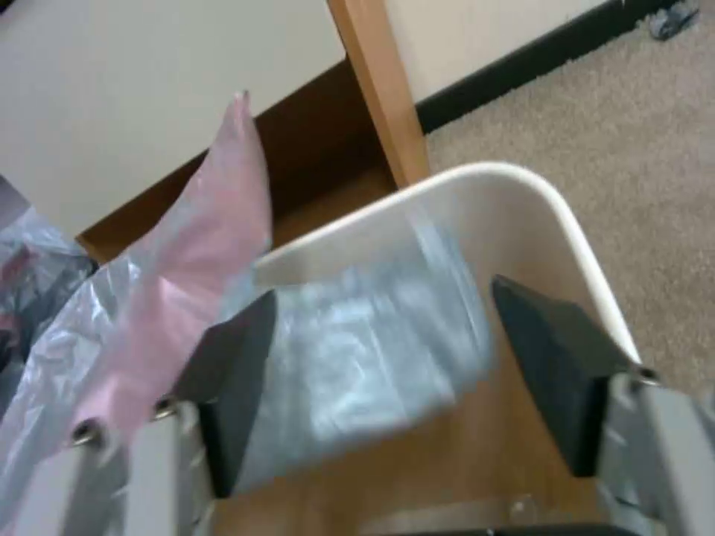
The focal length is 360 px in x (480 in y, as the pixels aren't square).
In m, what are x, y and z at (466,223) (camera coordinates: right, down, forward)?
(0.063, -0.019, 0.209)

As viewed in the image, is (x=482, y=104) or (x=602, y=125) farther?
(x=482, y=104)

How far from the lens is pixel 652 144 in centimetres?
48.9

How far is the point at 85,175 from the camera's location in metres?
0.39

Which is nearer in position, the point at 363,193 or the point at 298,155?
the point at 363,193

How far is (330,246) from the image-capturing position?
230 millimetres

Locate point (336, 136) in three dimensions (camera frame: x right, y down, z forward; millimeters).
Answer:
(-40, -195, 717)

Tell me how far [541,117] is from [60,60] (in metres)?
0.65

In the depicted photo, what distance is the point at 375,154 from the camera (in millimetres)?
636

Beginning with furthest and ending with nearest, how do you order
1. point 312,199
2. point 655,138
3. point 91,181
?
point 312,199 → point 655,138 → point 91,181

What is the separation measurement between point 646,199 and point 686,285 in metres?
0.11

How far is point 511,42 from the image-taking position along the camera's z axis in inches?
26.00

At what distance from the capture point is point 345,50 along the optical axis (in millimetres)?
333

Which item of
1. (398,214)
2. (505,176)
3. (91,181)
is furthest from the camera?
(91,181)

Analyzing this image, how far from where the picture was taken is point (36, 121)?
1.178ft

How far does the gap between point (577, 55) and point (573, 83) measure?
71 millimetres

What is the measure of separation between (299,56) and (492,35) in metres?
0.47

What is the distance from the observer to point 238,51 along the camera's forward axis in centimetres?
32.7

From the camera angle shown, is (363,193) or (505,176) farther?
(363,193)

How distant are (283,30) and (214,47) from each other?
0.06 metres

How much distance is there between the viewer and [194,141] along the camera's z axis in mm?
375

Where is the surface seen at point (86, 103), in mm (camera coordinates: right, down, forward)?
(-261, -120, 349)

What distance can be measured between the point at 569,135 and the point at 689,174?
0.525 ft
